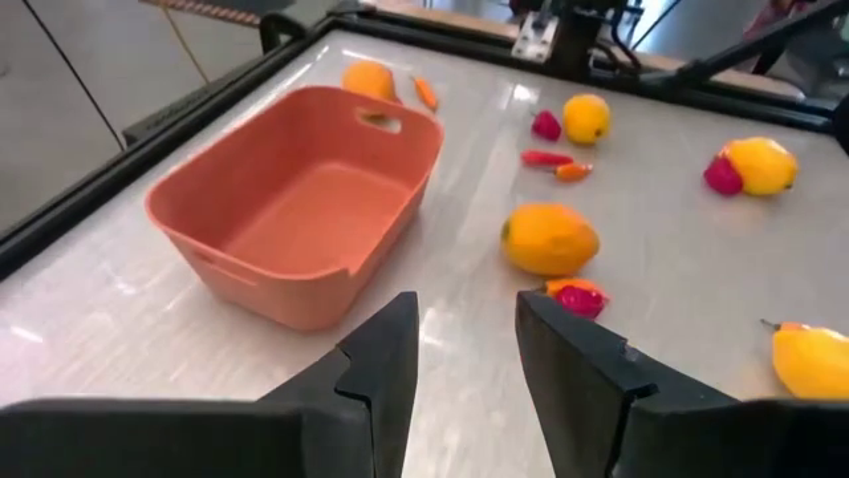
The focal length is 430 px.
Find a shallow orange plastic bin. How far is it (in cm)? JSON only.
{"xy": [284, 210], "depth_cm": 38.0}
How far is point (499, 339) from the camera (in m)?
0.313
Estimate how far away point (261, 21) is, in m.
0.618
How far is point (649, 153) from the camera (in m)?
0.498
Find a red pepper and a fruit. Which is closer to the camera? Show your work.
Red pepper: at (535, 158), depth ≈ 45.7 cm
Fruit: at (549, 239), depth ≈ 32.4 cm
Depths: 32.4 < 45.7
Closer to the camera: fruit
